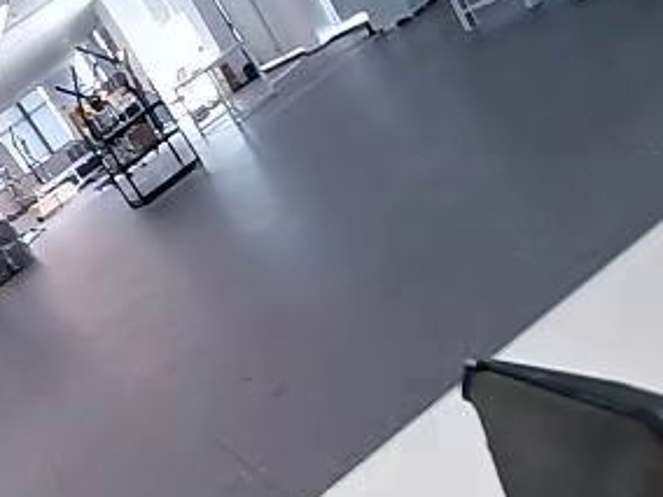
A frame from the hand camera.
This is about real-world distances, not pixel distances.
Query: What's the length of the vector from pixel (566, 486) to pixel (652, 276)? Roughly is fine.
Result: I get 0.43m.
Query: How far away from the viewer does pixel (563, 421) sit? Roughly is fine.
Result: Roughly 0.08m from the viewpoint.
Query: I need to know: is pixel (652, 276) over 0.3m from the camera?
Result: yes
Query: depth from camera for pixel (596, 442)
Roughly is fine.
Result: Around 0.07m.
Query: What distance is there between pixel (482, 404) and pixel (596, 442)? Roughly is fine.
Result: Roughly 0.02m.
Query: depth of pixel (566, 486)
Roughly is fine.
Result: Roughly 0.08m from the viewpoint.
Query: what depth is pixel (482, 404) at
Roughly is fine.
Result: The depth is 0.09m.
